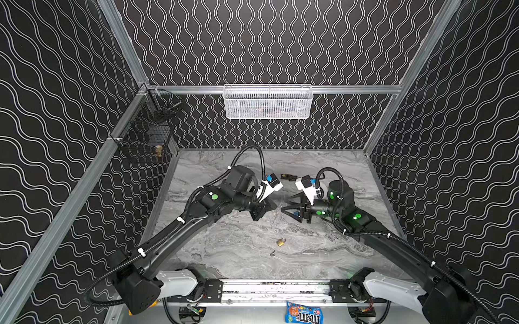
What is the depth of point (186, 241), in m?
0.469
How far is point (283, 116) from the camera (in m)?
0.922
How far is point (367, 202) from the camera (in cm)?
100.2
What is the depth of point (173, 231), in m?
0.444
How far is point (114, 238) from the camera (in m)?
0.757
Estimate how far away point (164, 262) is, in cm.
43.8
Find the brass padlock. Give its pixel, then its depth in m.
(280, 242), 0.864 m
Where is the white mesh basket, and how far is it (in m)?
(260, 101), 1.291 m
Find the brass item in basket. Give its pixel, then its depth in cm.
(158, 148), 82.4 cm
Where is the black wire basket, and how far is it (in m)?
(145, 132), 0.951 m
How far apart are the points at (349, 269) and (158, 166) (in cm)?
103.3
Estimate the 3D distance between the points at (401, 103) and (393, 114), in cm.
6.5
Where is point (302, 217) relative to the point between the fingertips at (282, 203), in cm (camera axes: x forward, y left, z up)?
-6.6, -5.9, -3.4
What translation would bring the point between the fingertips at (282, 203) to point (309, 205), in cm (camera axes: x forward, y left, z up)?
-7.7, -7.7, 0.6
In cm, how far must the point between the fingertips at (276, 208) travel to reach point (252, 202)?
12.7
